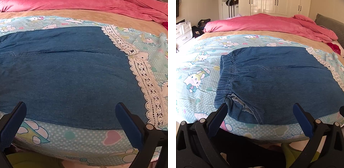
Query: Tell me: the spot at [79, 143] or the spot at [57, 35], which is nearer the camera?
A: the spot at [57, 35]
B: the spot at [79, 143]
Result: B
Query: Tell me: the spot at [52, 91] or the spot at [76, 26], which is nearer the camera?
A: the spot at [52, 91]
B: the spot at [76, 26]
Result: A
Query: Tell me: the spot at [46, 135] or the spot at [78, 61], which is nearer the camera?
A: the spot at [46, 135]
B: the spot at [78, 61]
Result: A
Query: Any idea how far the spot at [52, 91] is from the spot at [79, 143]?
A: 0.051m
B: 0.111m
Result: B
